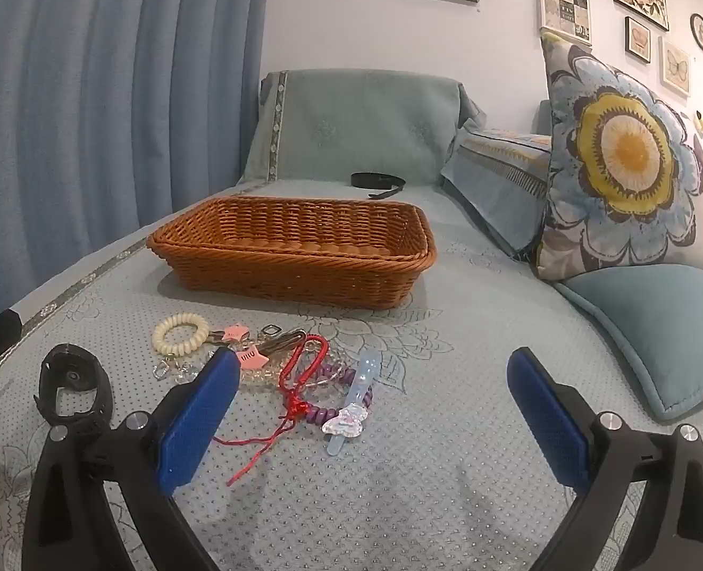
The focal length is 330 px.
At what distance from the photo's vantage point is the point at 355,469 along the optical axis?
160mm

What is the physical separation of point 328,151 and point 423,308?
969 millimetres

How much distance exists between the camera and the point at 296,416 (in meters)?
0.181

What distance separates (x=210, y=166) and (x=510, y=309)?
3.469 ft

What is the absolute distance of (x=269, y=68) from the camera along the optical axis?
1.177m

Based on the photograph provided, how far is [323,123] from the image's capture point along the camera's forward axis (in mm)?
1108

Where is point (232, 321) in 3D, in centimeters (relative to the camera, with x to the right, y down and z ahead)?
(-10.9, 3.4, 28.5)

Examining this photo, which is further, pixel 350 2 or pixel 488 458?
pixel 350 2

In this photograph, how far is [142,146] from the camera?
2.188 feet

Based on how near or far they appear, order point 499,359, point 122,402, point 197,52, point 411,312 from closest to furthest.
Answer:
point 122,402
point 499,359
point 411,312
point 197,52

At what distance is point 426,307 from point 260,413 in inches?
7.72

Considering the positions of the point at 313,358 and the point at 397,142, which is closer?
the point at 313,358

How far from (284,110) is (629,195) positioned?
1.169 m

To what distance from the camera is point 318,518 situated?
0.133 m

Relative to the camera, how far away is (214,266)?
0.290m

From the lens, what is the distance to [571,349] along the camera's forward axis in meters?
0.270

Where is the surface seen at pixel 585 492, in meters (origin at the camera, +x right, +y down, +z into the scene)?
(0.045, 0.043, 0.043)

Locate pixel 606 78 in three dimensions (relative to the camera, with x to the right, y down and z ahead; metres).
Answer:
(0.350, -0.283, 0.280)

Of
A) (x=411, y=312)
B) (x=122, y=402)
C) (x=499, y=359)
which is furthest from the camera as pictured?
(x=411, y=312)

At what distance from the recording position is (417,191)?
1004 mm

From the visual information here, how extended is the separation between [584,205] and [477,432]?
1.113 ft

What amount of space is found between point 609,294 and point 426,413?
0.942 ft

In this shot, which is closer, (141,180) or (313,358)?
(313,358)
